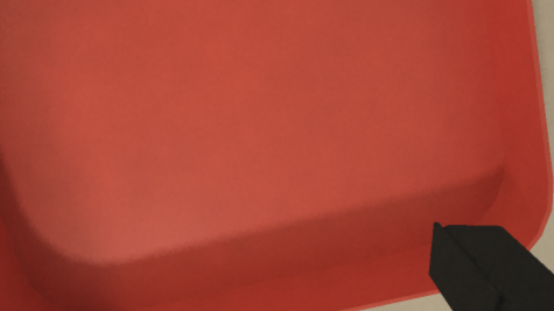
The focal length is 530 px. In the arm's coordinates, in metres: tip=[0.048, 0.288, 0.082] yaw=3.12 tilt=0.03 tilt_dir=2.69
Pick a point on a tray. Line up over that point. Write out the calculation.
Tray: pixel (215, 72)
Going straight down, the gripper lands at: (209, 85)
Gap right in the picture ≈ 0.004 m
Gap up in the picture ≈ 0.007 m
Picture right, in the arm's axes = (cos(yaw), sin(yaw)) = (cos(3.12), sin(3.12)) = (-1.000, 0.022)
Picture up, in the arm's axes = (-sin(yaw), cos(yaw)) = (-0.022, -1.000)
Move = gap right · picture right + gap up · picture up = 0.004 · (-1.000, 0.022) + 0.007 · (-0.022, -1.000) = (-0.004, -0.007) m
New position = tip + move = (0.048, 0.288) + (-0.004, -0.007) = (0.044, 0.281) m
Length of the move = √((-0.004)² + (-0.007)²) = 0.008 m
Lined up before the move (within 0.02 m)? 0.008 < 0.02, so yes
